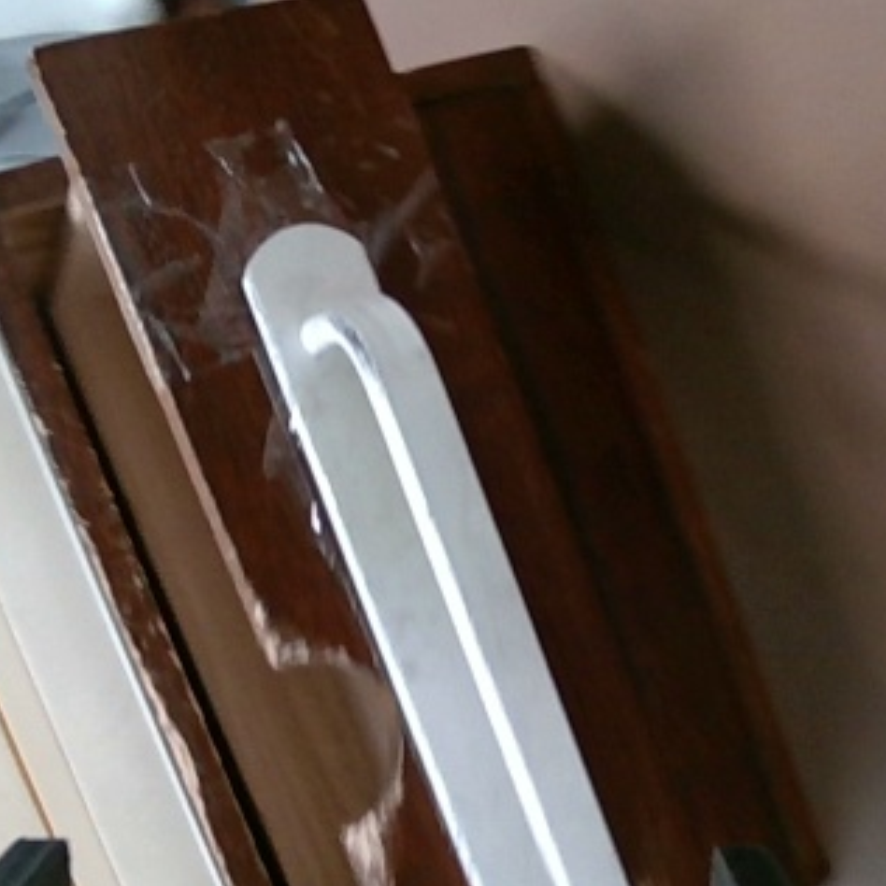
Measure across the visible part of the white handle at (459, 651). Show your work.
Real span ≈ 3.2 cm
Endpoints: (391, 678), (530, 625)
Span in pixels = sqrt((530 - 391)^2 + (678 - 625)^2) = 149 px
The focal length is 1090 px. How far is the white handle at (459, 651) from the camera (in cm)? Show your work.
Distance = focal length * real span / span in pixels = 1090 * 3.2 / 149 = 23.4 cm
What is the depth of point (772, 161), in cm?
31.7
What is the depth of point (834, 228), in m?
0.306
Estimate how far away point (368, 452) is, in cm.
22.9
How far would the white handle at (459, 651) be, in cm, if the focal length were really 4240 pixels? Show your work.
Distance = focal length * real span / span in pixels = 4240 * 3.2 / 149 = 91.1 cm
